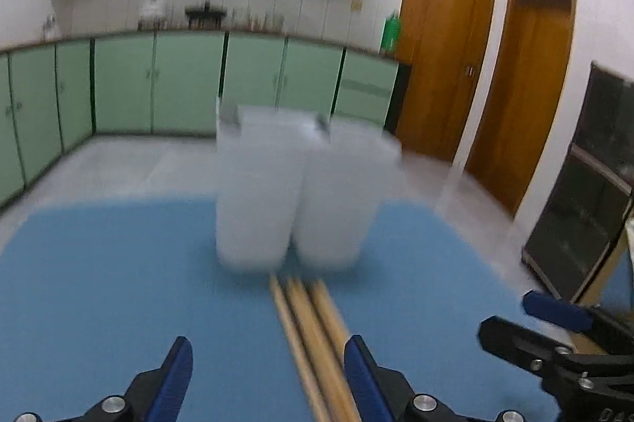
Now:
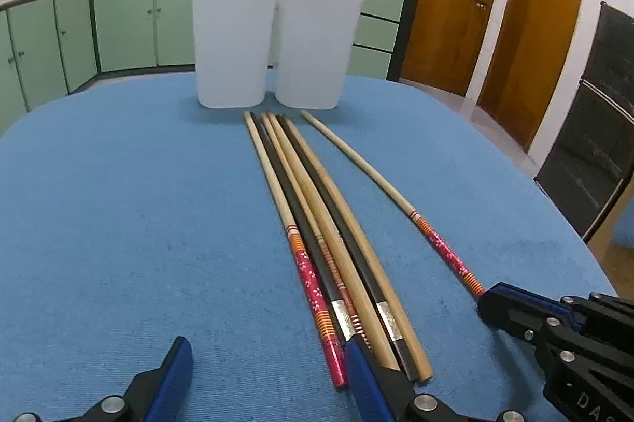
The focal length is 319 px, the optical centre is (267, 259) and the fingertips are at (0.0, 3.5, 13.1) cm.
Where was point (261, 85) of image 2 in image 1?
[285, 244]
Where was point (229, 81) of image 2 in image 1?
[253, 241]
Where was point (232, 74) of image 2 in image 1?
[257, 234]
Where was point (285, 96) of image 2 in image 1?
[308, 251]
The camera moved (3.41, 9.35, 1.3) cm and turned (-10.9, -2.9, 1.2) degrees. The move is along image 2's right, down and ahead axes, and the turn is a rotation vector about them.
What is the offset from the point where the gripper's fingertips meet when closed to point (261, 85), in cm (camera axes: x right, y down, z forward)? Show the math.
Match in image 1: (285, 244)
Lens distortion: too large to triangulate
Depth by eye: about 26.5 cm
Right of the camera: about -0.6 cm
Down from the camera: about -16.2 cm
From the fingertips = (right, down, depth) - fingertips = (-0.6, -16.2, 26.5) - (0.0, 3.5, 13.1) = (-0.6, -19.7, 13.4) cm
Would the fingertips close on that exact spot? no
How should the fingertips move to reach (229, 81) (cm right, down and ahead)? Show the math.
Match in image 1: (253, 241)
Lens distortion: too large to triangulate
Depth by eye: about 25.2 cm
Right of the camera: about -3.4 cm
Down from the camera: about -15.9 cm
From the fingertips = (right, down, depth) - fingertips = (-3.4, -15.9, 25.2) - (0.0, 3.5, 13.1) = (-3.4, -19.4, 12.1) cm
Would the fingertips close on that exact spot? no
